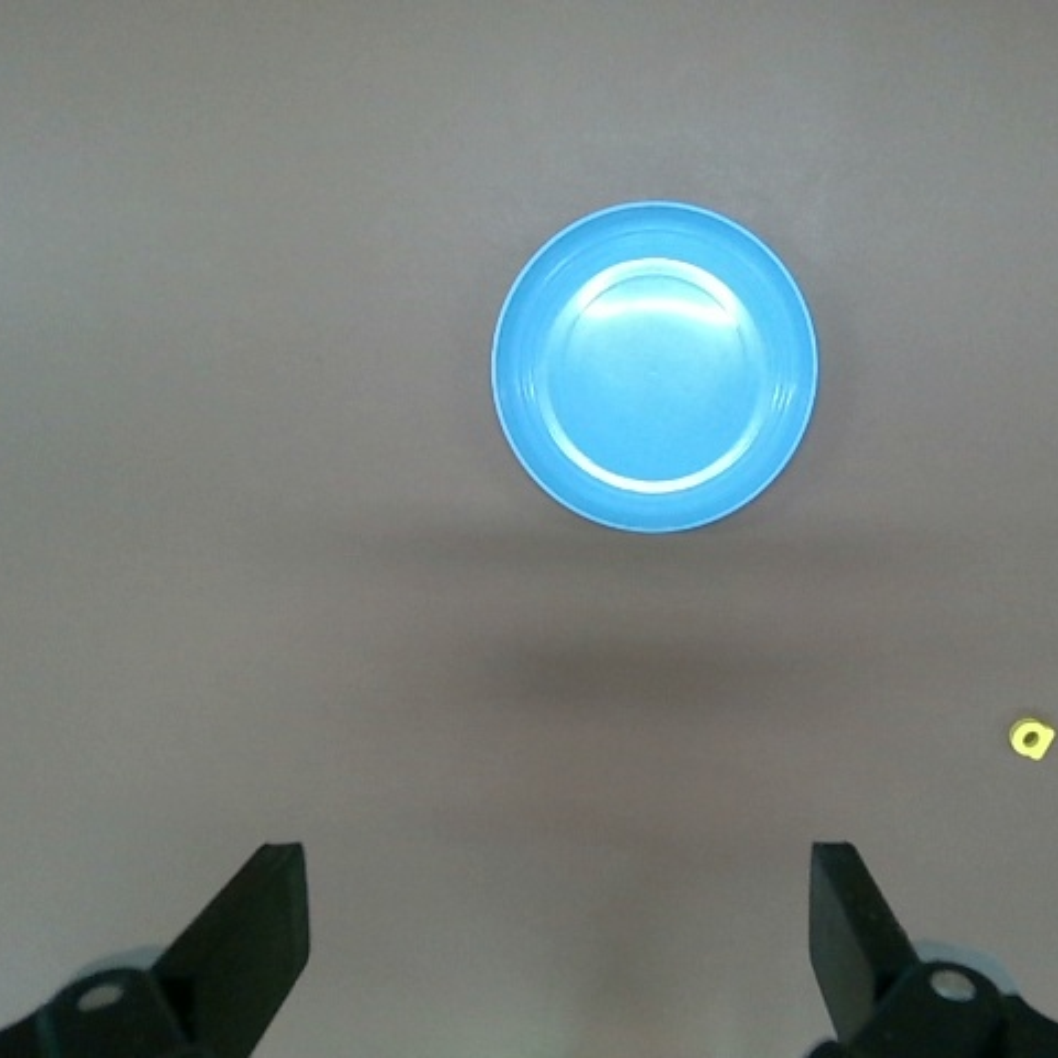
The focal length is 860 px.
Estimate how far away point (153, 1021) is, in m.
0.099
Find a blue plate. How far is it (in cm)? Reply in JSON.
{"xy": [655, 358], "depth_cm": 53.7}
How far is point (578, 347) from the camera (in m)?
0.537
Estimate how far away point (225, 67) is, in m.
0.518
